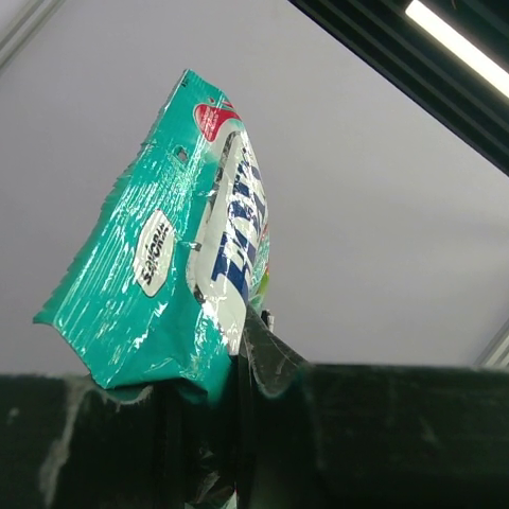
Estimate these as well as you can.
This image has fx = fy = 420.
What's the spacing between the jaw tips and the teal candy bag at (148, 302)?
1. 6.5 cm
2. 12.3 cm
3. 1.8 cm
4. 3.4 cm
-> 1
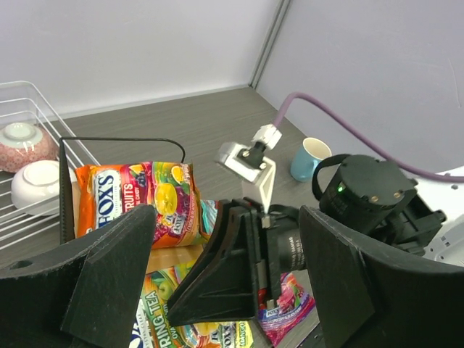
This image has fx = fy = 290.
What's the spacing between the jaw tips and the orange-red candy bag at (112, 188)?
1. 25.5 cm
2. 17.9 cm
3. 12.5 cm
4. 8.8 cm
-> 1
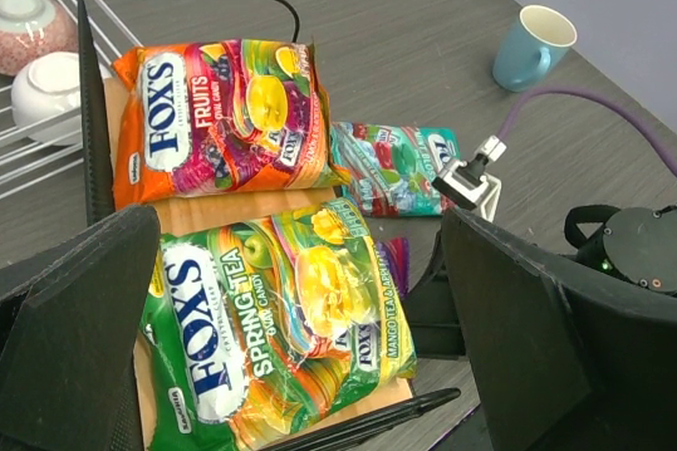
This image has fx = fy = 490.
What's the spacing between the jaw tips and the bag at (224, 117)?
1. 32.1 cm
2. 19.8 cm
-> 2
